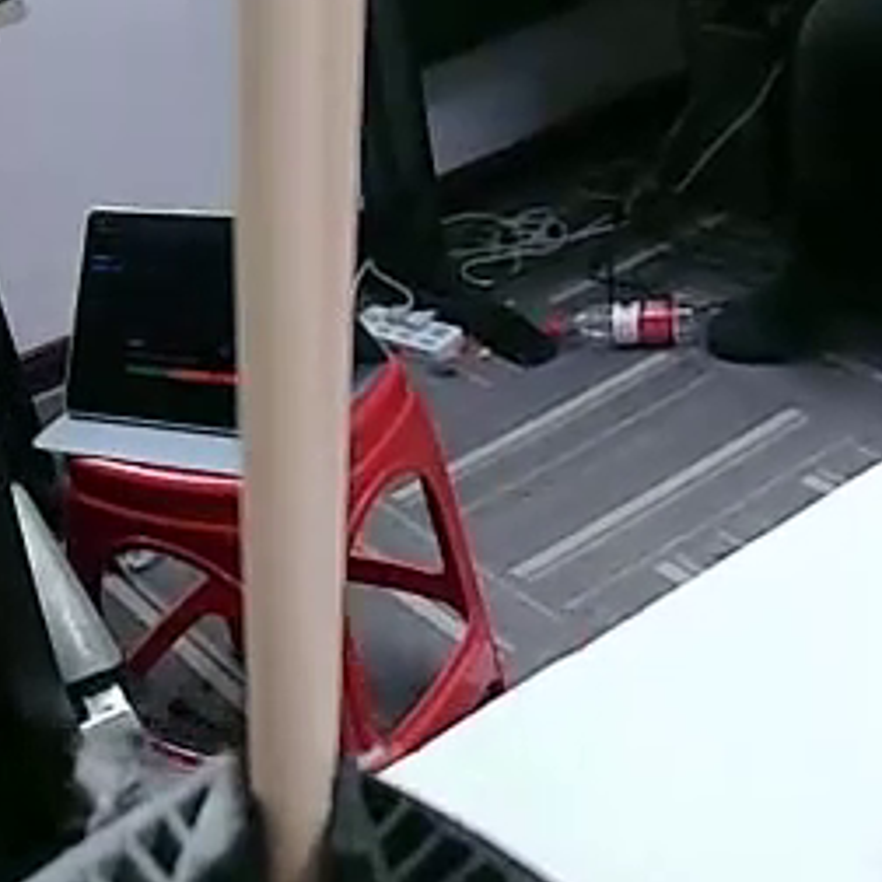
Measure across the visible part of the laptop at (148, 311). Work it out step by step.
Physical size ≈ 20.3 cm
Opposite edges: (137, 461), (157, 210)
Size in pixels = sqrt((157 - 137)^2 + (461 - 210)^2) = 252 px
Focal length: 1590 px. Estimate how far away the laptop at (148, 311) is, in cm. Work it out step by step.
Depth = focal length * physical size / size in pixels = 1590 * 20.3 / 252 = 128.1 cm
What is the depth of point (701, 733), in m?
0.531
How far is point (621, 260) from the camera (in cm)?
221.3
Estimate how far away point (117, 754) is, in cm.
73.3
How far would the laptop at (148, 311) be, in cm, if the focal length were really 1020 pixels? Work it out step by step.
Depth = focal length * physical size / size in pixels = 1020 * 20.3 / 252 = 82.2 cm
